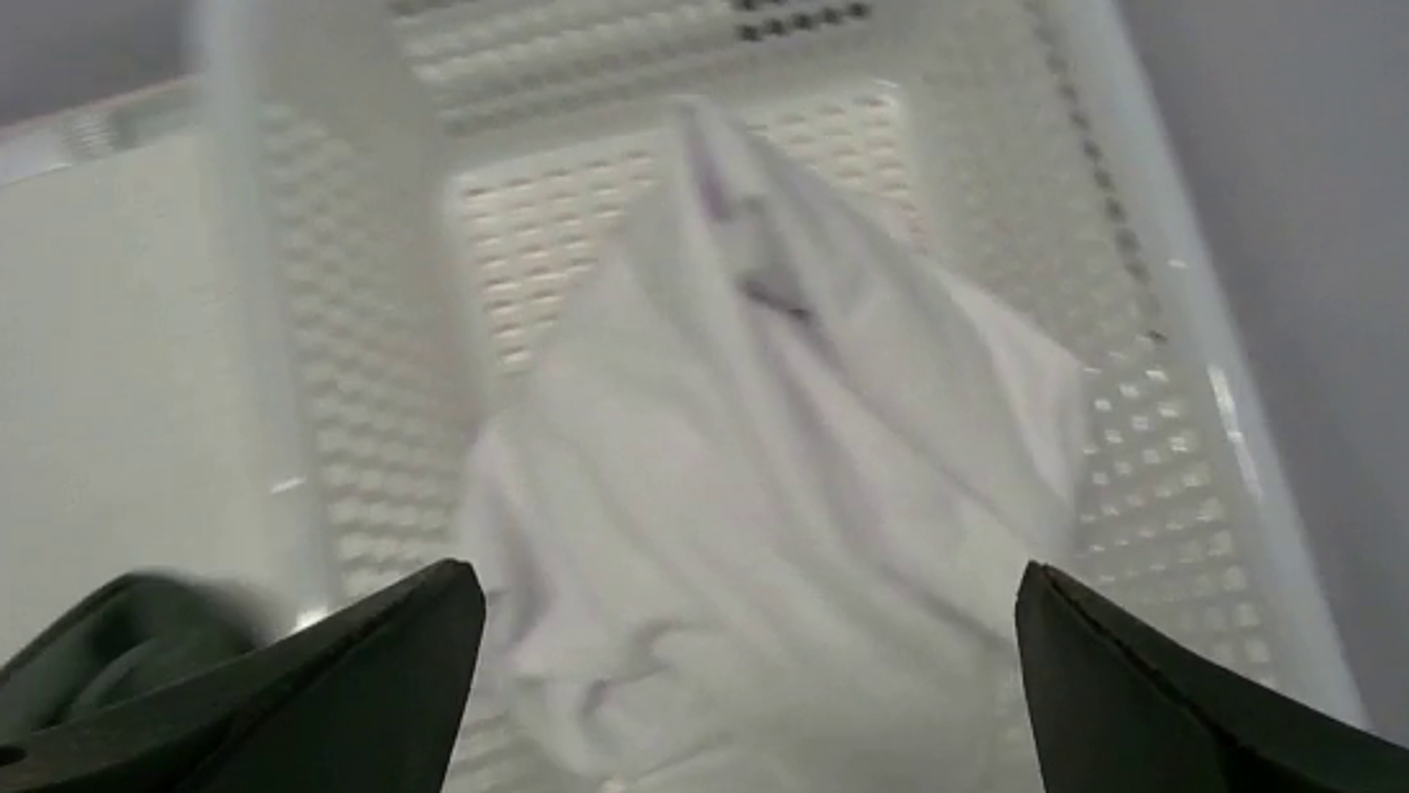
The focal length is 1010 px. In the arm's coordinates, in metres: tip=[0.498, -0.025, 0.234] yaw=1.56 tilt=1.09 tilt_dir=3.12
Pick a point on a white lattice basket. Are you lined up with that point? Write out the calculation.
White lattice basket: pixel (443, 52)
Spot straight below the gripper: (762, 640)
Gap right in the image ≈ -0.111 m
Gap up in the image ≈ 0.198 m
Image right, in the arm's axes = (cos(yaw), sin(yaw)) = (cos(1.56), sin(1.56)) = (0.011, 1.000)
Image up, in the arm's axes = (-sin(yaw), cos(yaw)) = (-1.000, 0.011)
Move = gap right × image right + gap up × image up = -0.111 × (0.011, 1.000) + 0.198 × (-1.000, 0.011) = (-0.199, -0.109) m
Goal = tip + move = (0.498, -0.025) + (-0.199, -0.109) = (0.299, -0.134) m
Distance to move = √((-0.199)² + (-0.109)²) = 0.227 m
Lined up (within 0.02 m)? 0.227 ≥ 0.02, so no
